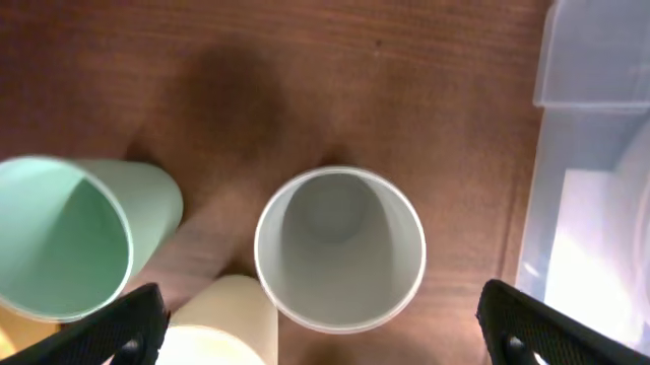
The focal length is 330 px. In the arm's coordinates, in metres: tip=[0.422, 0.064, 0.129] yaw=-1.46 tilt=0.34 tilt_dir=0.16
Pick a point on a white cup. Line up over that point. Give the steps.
White cup: pixel (341, 246)
Going straight down, the gripper lands at: (327, 208)
Gap right in the picture ≈ 0.010 m
Gap up in the picture ≈ -0.027 m
Picture right, in the arm's axes = (cos(yaw), sin(yaw)) = (cos(-1.46), sin(-1.46)) = (0.111, -0.994)
Picture up, in the arm's axes = (-sin(yaw), cos(yaw)) = (0.994, 0.111)
Move = gap right × picture right + gap up × picture up = 0.010 × (0.111, -0.994) + (-0.027) × (0.994, 0.111) = (-0.026, -0.013) m
New position = tip + move = (0.422, 0.064) + (-0.026, -0.013) = (0.396, 0.051) m
Distance to move = √((-0.026)² + (-0.013)²) = 0.029 m
Lined up already (within 0.02 m)? 0.029 ≥ 0.02, so no
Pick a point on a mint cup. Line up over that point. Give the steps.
Mint cup: pixel (93, 209)
Going straight down, the gripper lands at: (327, 208)
Gap right in the picture ≈ -0.155 m
Gap up in the picture ≈ 0.000 m
Picture right, in the arm's axes = (cos(yaw), sin(yaw)) = (cos(-1.46), sin(-1.46)) = (0.111, -0.994)
Picture up, in the arm's axes = (-sin(yaw), cos(yaw)) = (0.994, 0.111)
Move = gap right × picture right + gap up × picture up = -0.155 × (0.111, -0.994) + 0.000 × (0.994, 0.111) = (-0.017, 0.154) m
New position = tip + move = (0.422, 0.064) + (-0.017, 0.154) = (0.405, 0.218) m
Distance to move = √((-0.017)² + 0.154²) = 0.155 m
Lined up already (within 0.02 m)? 0.155 ≥ 0.02, so no
